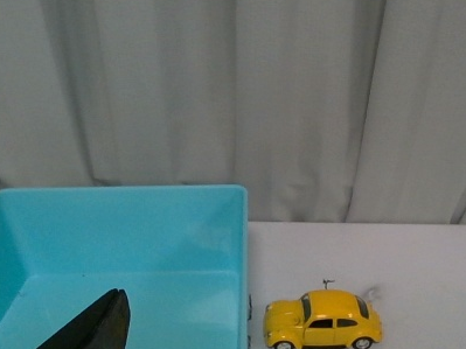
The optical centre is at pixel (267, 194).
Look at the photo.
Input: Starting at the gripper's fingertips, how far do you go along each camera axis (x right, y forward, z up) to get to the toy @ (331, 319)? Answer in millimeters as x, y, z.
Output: (45, 294, -84)
